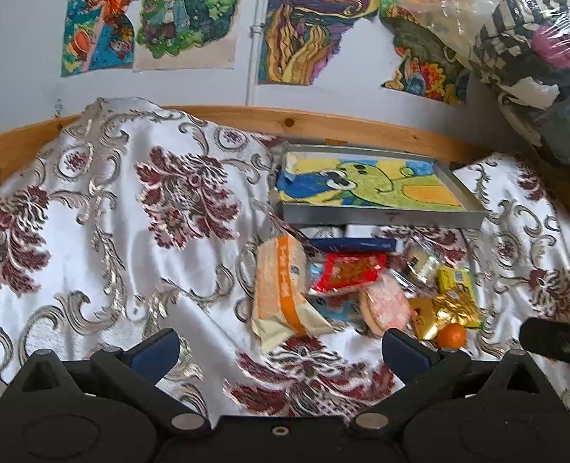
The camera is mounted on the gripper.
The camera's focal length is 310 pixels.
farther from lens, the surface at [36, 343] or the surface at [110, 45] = surface at [110, 45]
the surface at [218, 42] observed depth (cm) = 62.9
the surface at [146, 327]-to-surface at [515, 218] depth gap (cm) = 16.9
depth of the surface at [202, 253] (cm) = 35.6
